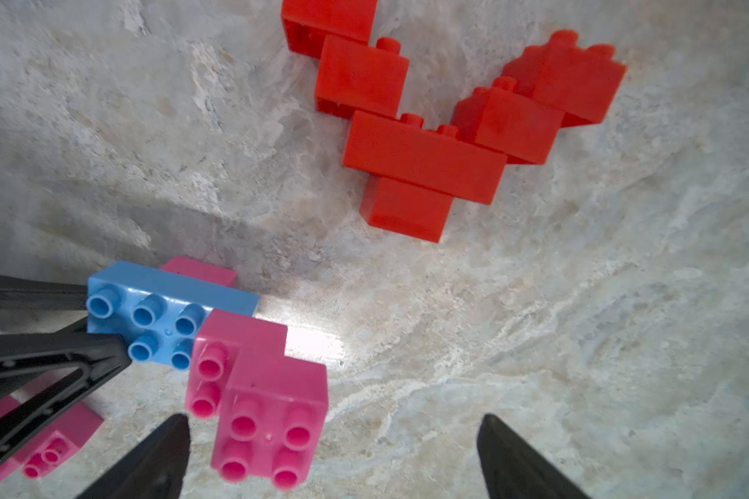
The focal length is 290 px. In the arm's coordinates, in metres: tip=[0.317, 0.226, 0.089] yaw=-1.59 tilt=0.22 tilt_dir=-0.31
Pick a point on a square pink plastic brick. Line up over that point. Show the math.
Square pink plastic brick: at (274, 410)
Spot straight below the gripper: (333, 321)
Offset right in the picture ≈ -0.021 m
Offset up in the picture ≈ 0.011 m (measured parallel to the ground, though from here the point appears below the landing spot)
Picture right, in the arm's axes = (cos(yaw), sin(yaw)) = (cos(-1.59), sin(-1.59)) = (-0.019, -1.000)
Picture up, in the arm's axes = (-sin(yaw), cos(yaw)) = (1.000, -0.019)
Move = offset right · picture right + offset up · picture up = -0.021 · (-0.019, -1.000) + 0.011 · (1.000, -0.019) = (0.011, 0.021) m
Goal = tip + move = (0.317, 0.226) + (0.011, 0.021) = (0.328, 0.247) m
Length of the move = √(0.011² + 0.021²) = 0.024 m
Lined up before moving (within 0.02 m)? 0.024 ≥ 0.02, so no
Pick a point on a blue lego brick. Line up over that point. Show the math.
Blue lego brick: at (148, 304)
Spot straight below the gripper: (333, 321)
Offset right in the picture ≈ -0.074 m
Offset up in the picture ≈ 0.030 m
Picture right, in the arm's axes = (cos(yaw), sin(yaw)) = (cos(-1.59), sin(-1.59)) = (-0.019, -1.000)
Picture up, in the arm's axes = (-sin(yaw), cos(yaw)) = (1.000, -0.019)
Move = offset right · picture right + offset up · picture up = -0.074 · (-0.019, -1.000) + 0.030 · (1.000, -0.019) = (0.031, 0.073) m
Goal = tip + move = (0.317, 0.226) + (0.031, 0.073) = (0.348, 0.299) m
Length of the move = √(0.031² + 0.073²) = 0.079 m
Lined up before moving (within 0.02 m)? 0.079 ≥ 0.02, so no
